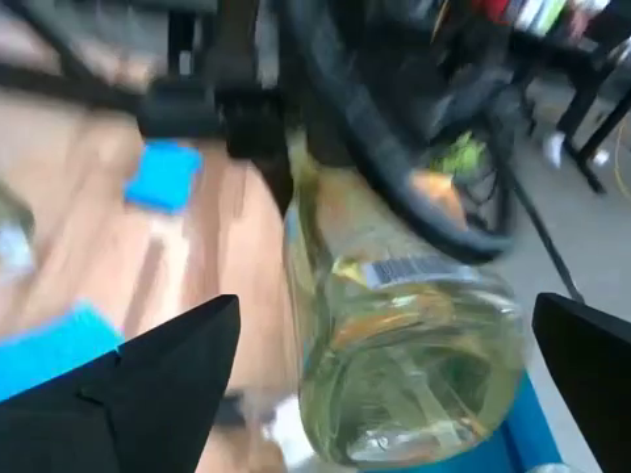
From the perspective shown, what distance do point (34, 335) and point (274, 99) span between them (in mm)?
330

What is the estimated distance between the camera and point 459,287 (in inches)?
4.09

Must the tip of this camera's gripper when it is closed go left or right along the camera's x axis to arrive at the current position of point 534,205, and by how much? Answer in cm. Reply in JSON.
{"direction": "right", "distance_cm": 128.3}

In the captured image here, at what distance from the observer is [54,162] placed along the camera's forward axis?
0.558 m

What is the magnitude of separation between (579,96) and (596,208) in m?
0.748

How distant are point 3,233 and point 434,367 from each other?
1.501 feet

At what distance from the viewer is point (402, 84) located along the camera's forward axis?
140mm

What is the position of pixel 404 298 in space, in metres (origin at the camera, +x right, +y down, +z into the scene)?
(0.022, 0.015, 0.103)

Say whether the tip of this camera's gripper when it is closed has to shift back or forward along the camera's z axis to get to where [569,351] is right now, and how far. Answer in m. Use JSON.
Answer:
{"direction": "back", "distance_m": 0.020}

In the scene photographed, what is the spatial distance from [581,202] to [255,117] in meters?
2.961

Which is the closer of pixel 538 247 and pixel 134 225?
pixel 134 225

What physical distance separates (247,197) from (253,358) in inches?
9.54

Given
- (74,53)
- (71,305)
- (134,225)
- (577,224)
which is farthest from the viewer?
(577,224)

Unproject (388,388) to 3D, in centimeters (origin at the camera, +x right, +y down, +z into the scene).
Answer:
(1.8, 3.7, 10.3)

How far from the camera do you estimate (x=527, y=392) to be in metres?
0.425

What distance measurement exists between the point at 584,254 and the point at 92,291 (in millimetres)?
2459

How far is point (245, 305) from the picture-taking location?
484 millimetres

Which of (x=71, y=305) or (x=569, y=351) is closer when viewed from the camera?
(x=569, y=351)

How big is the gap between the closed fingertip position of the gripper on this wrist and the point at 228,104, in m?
0.132

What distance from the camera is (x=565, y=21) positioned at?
2.129 metres

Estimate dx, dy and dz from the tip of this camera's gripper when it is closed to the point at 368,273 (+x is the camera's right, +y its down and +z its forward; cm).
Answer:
(-0.6, -0.8, 0.8)

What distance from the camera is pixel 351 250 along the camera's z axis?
12.9 centimetres

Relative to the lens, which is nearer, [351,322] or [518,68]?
[351,322]

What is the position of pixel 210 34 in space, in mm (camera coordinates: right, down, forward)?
(-142, -277, 597)

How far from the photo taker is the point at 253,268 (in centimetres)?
52.1

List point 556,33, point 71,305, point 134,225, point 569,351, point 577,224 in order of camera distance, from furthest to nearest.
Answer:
point 577,224, point 556,33, point 134,225, point 71,305, point 569,351

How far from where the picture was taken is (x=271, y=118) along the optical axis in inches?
7.85
